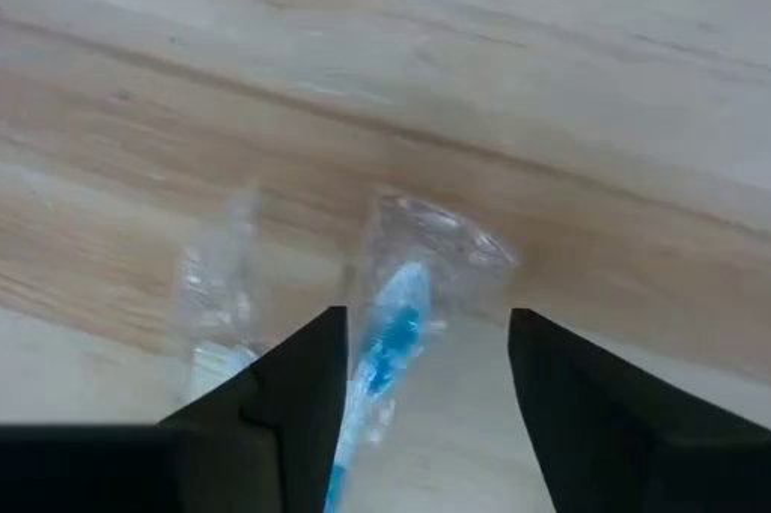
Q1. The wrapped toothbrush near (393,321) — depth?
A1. 5.0 inches

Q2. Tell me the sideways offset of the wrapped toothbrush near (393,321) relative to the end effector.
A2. Left by 0.3 inches

